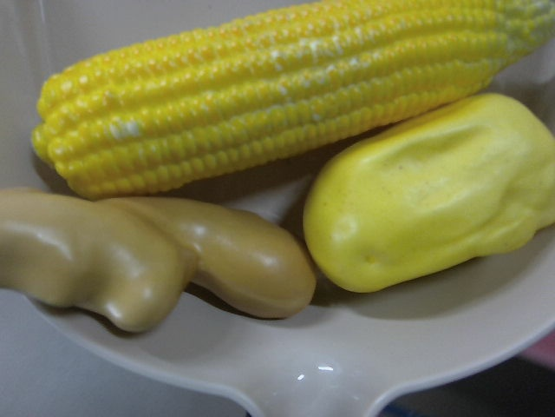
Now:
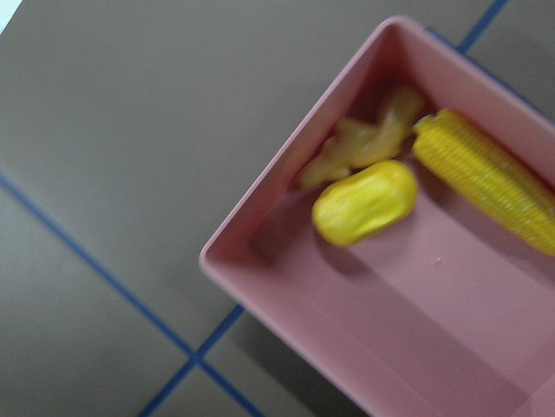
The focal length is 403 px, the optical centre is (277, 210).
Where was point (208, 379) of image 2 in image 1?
hidden
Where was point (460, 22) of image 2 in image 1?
out of view
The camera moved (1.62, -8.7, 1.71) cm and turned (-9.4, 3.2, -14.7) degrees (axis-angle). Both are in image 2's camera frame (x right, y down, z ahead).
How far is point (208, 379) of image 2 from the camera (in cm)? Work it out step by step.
Same point in image 1: hidden, so can't triangulate
Estimated depth ≈ 42.1 cm
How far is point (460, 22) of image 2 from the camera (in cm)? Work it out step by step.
Same point in image 1: out of view, so can't triangulate
Estimated depth ≈ 36.4 cm
